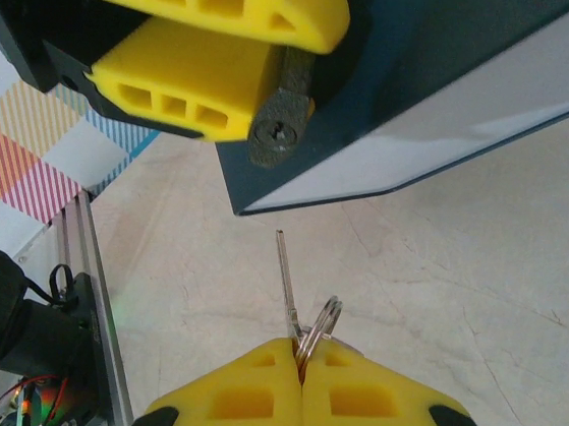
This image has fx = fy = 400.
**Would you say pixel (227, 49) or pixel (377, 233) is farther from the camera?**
Pixel (377, 233)

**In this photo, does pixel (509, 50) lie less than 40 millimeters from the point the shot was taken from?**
No

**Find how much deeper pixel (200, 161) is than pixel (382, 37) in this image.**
367 millimeters

